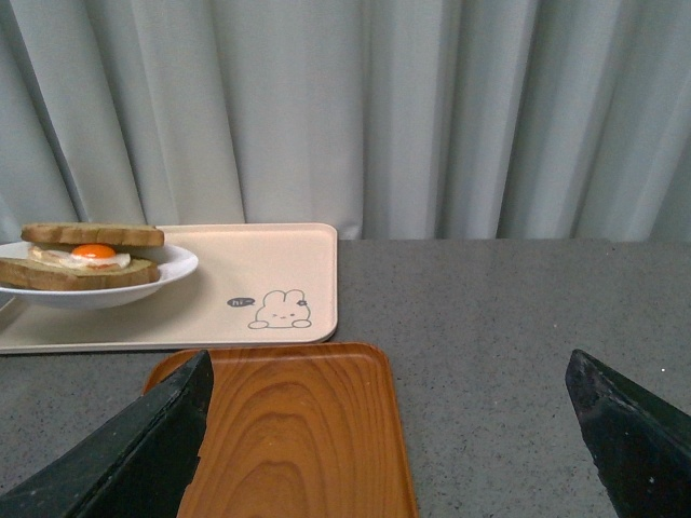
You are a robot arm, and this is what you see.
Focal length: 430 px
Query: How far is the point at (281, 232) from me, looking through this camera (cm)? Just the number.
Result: 65.1
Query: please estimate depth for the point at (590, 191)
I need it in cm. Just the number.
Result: 64.0
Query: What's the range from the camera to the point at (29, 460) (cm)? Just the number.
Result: 33.7
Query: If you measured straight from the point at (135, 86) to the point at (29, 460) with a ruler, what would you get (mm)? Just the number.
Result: 436
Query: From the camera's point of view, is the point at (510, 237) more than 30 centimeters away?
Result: Yes
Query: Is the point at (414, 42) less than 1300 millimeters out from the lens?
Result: Yes
